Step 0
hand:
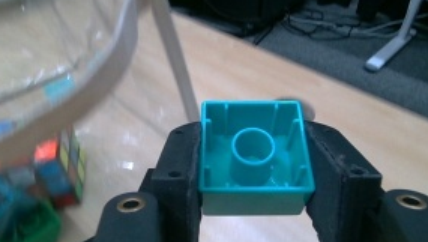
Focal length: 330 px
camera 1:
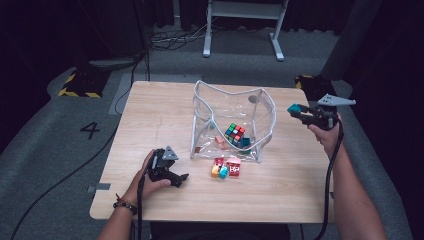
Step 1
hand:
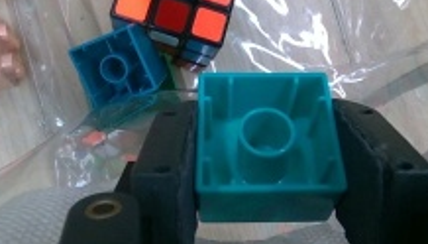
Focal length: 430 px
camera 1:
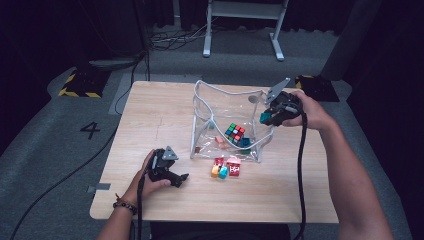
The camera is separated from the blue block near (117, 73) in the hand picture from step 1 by 0.201 m.
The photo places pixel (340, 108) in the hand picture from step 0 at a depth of 0.357 m.
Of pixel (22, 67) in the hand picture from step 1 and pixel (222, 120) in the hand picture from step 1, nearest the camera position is pixel (222, 120) in the hand picture from step 1.
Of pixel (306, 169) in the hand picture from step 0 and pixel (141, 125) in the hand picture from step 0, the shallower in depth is pixel (306, 169) in the hand picture from step 0.
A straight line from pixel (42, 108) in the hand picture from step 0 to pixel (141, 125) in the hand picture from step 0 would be 0.219 m long.
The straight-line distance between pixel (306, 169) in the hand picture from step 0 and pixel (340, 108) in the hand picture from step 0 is 0.297 m.
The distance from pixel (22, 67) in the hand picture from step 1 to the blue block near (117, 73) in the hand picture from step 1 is 0.072 m.
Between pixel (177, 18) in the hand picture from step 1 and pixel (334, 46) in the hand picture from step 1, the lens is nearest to pixel (177, 18) in the hand picture from step 1.
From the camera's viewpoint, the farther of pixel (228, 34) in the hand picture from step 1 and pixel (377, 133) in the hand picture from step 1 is pixel (228, 34) in the hand picture from step 1.
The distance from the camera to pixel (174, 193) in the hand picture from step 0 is 0.070 m.
